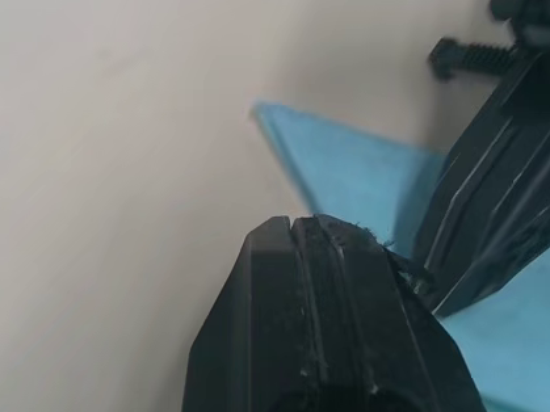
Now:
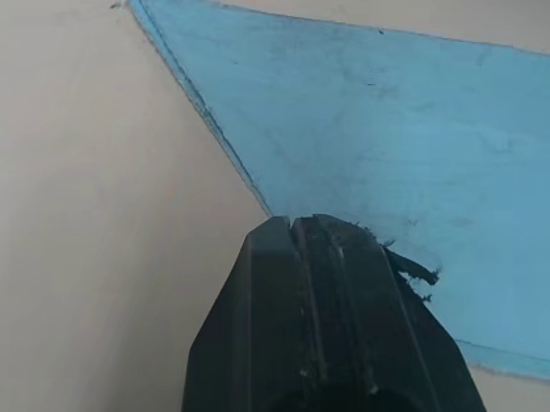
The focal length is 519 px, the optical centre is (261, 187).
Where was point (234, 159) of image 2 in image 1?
hidden
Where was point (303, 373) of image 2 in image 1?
on the gripper
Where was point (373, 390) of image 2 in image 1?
on the gripper
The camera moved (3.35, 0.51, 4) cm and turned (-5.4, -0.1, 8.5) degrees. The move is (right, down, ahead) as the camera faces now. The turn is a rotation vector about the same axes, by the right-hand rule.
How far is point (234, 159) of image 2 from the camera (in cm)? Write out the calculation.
Same point in image 1: hidden, so can't triangulate
Depth: about 10.8 cm
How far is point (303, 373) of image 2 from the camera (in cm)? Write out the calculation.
Same point in image 1: it moves with the camera, so can't triangulate
Depth: about 5.8 cm
